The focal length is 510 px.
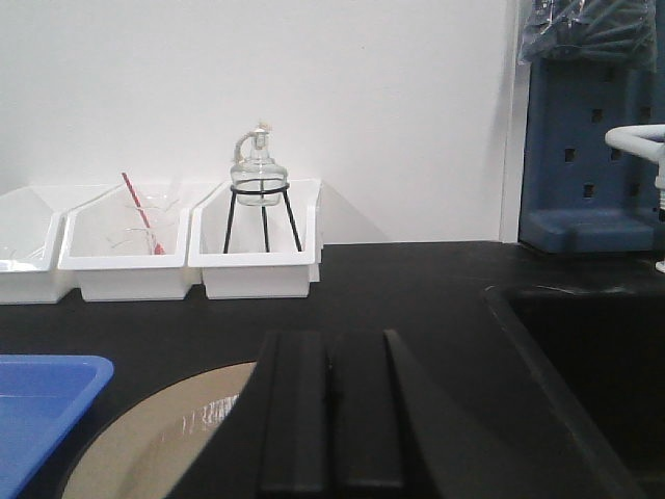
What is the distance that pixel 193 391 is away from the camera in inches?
15.44

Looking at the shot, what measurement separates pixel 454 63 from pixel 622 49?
220 mm

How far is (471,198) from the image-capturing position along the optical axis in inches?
32.77

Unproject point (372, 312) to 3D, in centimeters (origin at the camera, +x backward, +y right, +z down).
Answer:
(-61.3, 4.8, 9.4)

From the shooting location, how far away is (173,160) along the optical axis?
0.821m

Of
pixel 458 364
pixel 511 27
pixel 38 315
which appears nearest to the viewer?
pixel 458 364

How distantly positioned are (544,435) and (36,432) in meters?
0.410

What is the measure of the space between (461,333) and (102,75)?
637 millimetres

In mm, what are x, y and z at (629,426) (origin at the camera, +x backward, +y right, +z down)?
(-687, 392, 255)

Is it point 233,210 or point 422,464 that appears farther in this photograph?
point 233,210

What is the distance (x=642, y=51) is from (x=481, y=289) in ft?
1.244

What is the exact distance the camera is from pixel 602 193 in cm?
79.7

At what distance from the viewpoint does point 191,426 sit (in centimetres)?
37.8

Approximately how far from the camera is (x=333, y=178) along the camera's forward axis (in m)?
0.827

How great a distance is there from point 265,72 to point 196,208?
0.838 feet

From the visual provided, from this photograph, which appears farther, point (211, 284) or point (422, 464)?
point (211, 284)

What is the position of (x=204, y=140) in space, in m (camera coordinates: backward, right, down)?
(-0.811, -0.201, -0.146)

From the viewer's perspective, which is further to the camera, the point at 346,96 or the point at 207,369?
the point at 346,96

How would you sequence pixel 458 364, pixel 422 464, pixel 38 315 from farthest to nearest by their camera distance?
pixel 38 315
pixel 458 364
pixel 422 464

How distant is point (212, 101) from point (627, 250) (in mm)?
644

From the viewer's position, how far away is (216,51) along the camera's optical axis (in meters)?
0.772

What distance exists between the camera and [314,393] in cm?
8.9

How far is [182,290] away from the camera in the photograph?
2.162ft
